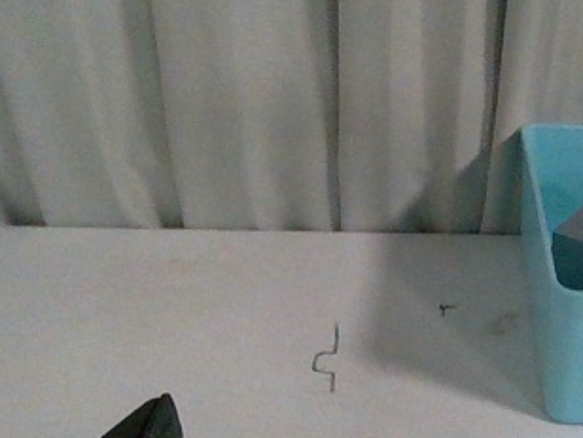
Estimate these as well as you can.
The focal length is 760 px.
Am I right that the point at x=574, y=2 is closer to the camera than the point at x=216, y=135, or not? True or false?
=> True.
I'd like the distance from the camera to the point at x=38, y=283. A rough figure will do.
=> Somewhere near 0.62 m.
Quick one: the point at x=529, y=423 or the point at x=449, y=164, which is farther out from the camera?
=> I'd go with the point at x=449, y=164.
Under 1 m from the camera, the point at x=487, y=294? True or false?
=> True.
Could you estimate how far the point at x=288, y=327 is from the camera? A rough figure will do.
=> Depth: 0.55 m.
